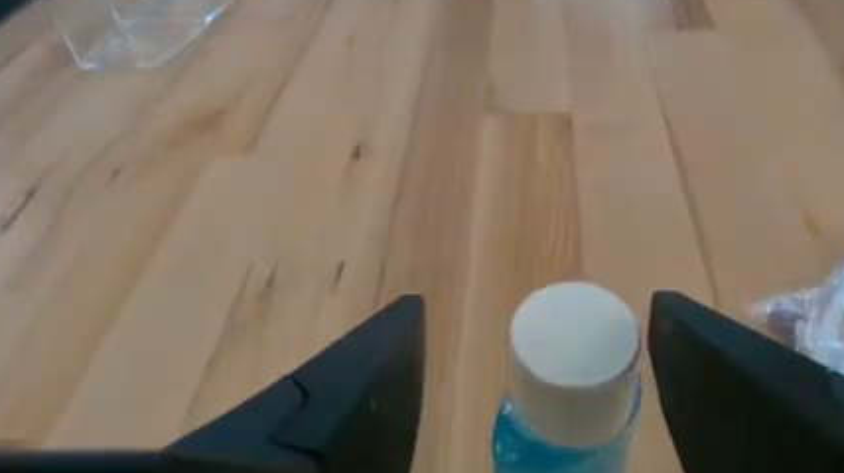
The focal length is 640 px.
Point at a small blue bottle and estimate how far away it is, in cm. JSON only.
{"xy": [572, 401], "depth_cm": 10.3}
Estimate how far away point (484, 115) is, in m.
0.319
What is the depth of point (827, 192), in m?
0.260
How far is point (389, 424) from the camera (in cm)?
8.0
